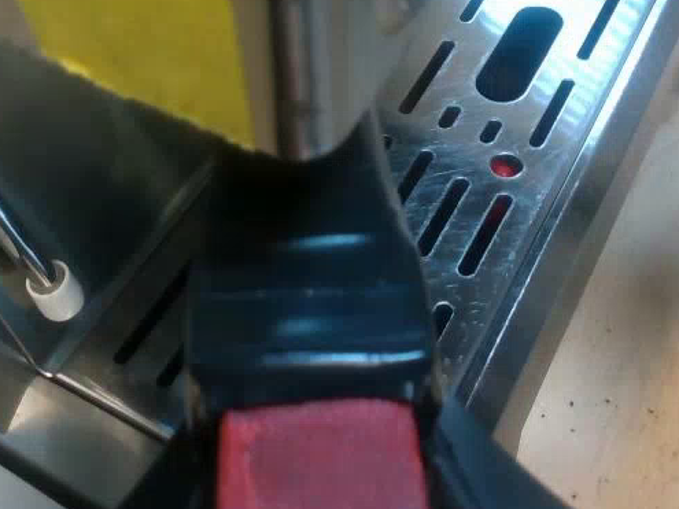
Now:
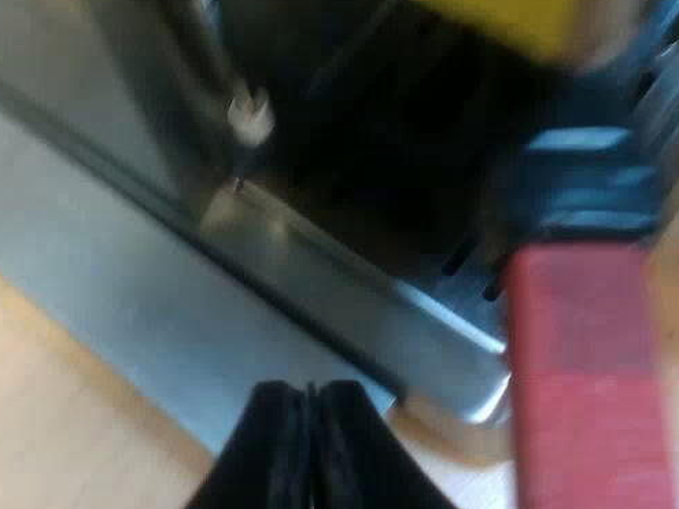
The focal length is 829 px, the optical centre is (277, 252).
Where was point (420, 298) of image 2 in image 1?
hidden
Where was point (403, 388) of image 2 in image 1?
out of view
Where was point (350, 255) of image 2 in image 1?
hidden
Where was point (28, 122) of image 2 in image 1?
out of view
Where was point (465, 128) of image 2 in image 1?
hidden
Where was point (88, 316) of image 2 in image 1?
out of view
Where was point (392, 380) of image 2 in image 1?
out of view
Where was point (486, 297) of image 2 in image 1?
hidden
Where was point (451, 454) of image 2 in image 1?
out of view
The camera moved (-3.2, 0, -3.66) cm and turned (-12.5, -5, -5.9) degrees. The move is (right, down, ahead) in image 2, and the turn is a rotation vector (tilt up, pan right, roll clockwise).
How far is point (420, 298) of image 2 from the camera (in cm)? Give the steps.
In image 1: hidden, so can't triangulate
Estimated depth ≈ 27.3 cm
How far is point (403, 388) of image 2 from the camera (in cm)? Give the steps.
In image 1: out of view, so can't triangulate
Estimated depth ≈ 27.5 cm
